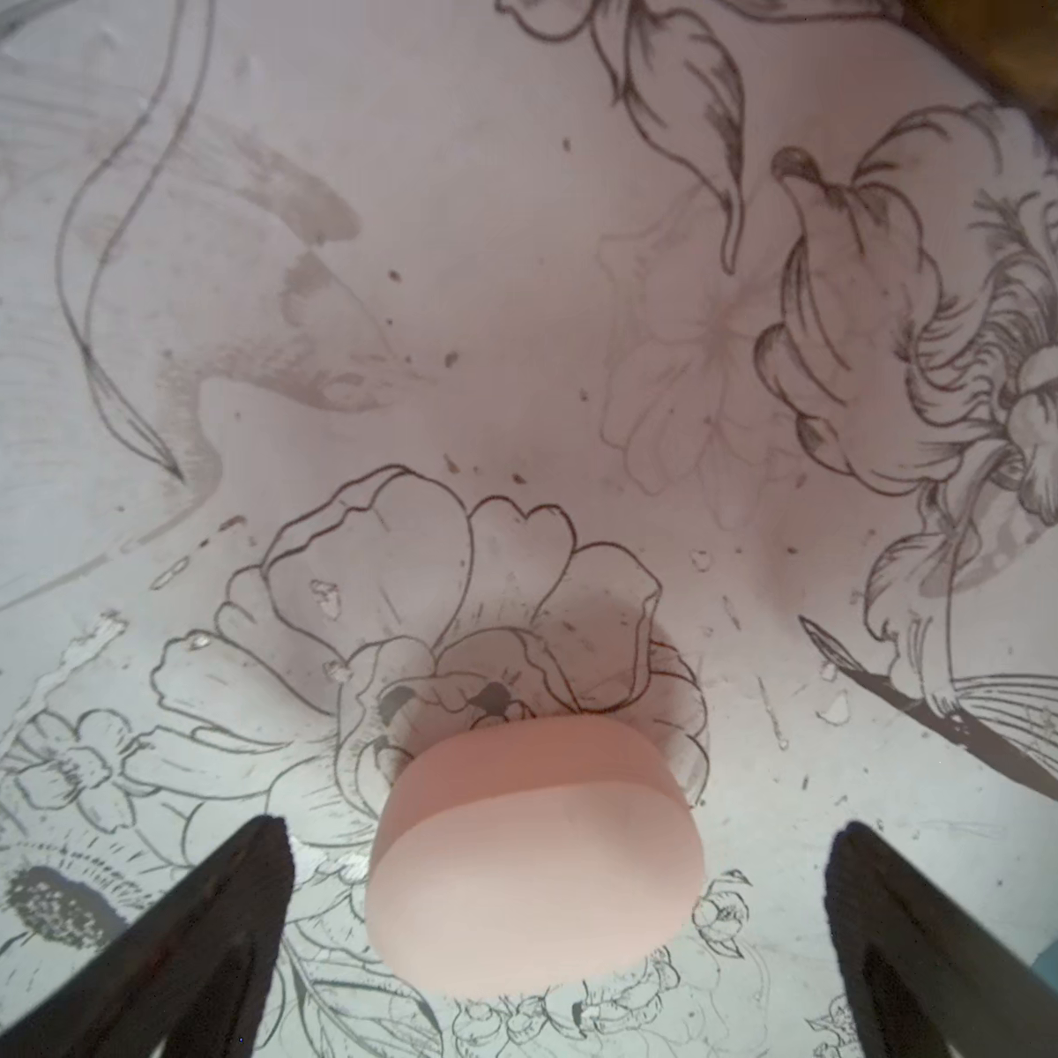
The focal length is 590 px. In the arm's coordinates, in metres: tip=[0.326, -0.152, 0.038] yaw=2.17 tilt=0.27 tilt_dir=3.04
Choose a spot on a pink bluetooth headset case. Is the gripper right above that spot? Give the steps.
Pink bluetooth headset case: at (537, 850)
Where the gripper would land: (559, 839)
Error right in the picture ≈ -0.004 m
Error up in the picture ≈ -0.002 m
Picture right, in the arm's axes = (cos(yaw), sin(yaw)) = (cos(2.17), sin(2.17)) = (-0.564, 0.826)
Picture up, in the arm's axes = (-sin(yaw), cos(yaw)) = (-0.826, -0.564)
Move = error right × picture right + error up × picture up = -0.004 × (-0.564, 0.826) + (-0.002) × (-0.826, -0.564) = (0.004, -0.002) m
Target = tip + move = (0.326, -0.152) + (0.004, -0.002) = (0.330, -0.154) m
Distance to move = √(0.004² + (-0.002)²) = 0.004 m
Lined up (within 0.02 m)? 0.004 < 0.02, so yes
